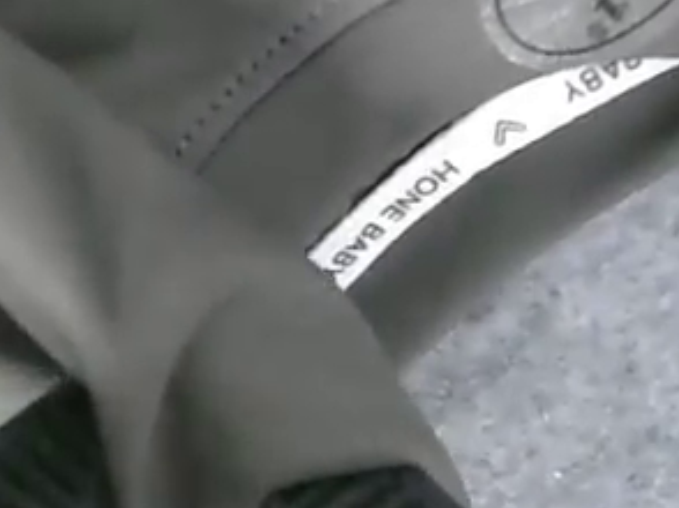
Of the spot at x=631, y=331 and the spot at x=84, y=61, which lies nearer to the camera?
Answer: the spot at x=84, y=61
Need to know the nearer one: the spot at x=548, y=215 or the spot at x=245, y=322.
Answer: the spot at x=245, y=322
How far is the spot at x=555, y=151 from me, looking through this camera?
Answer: 164 millimetres
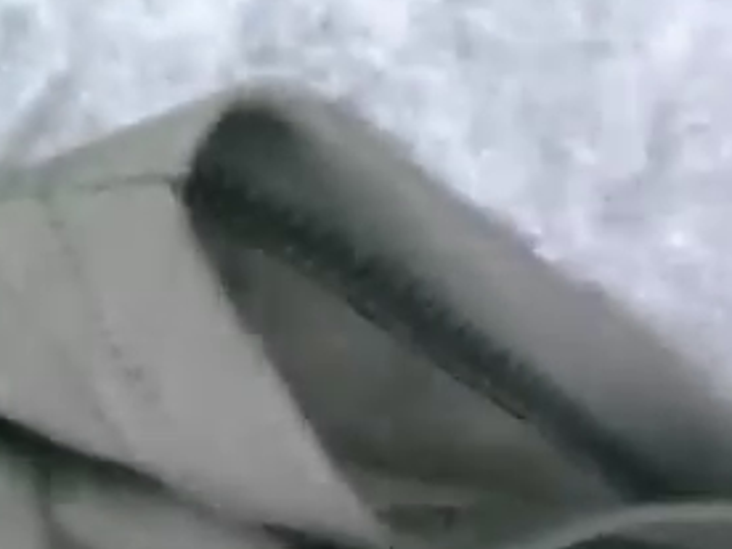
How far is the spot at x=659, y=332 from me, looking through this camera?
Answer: 154 millimetres
